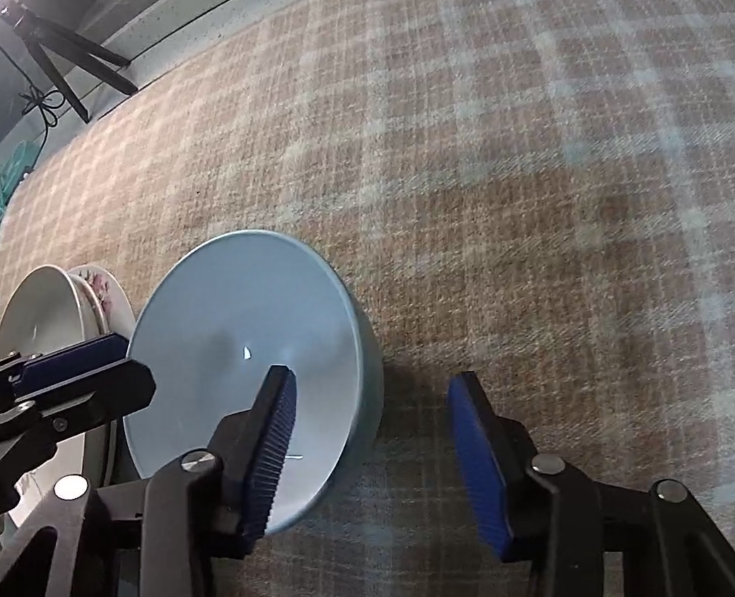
pixel (x=528, y=241) to pixel (x=640, y=479) depth separation: 4.1 cm
range pixel (x=92, y=269) to pixel (x=331, y=308): 19.7 cm
nearer the camera, pixel (x=92, y=269) or pixel (x=331, y=308): pixel (x=331, y=308)
farther item, pixel (x=672, y=427) vs pixel (x=211, y=82): pixel (x=211, y=82)
